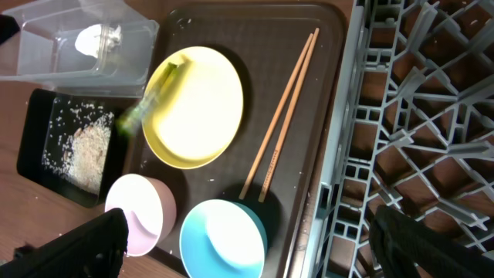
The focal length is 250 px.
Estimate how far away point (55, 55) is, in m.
0.549
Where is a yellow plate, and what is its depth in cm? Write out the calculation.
Position in the image: (191, 126)
Endpoints: (188, 168), (198, 46)
Apparent size = √((198 − 188)² + (168 − 46)²) = 122 px
Physical size ≈ 18.5 cm
Depth = focal length × physical size / apparent size = 250 × 18.5 / 122 = 37.9 cm
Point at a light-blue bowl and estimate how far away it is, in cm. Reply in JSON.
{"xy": [224, 238], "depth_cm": 35.0}
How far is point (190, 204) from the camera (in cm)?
38.4
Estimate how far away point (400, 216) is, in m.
0.081
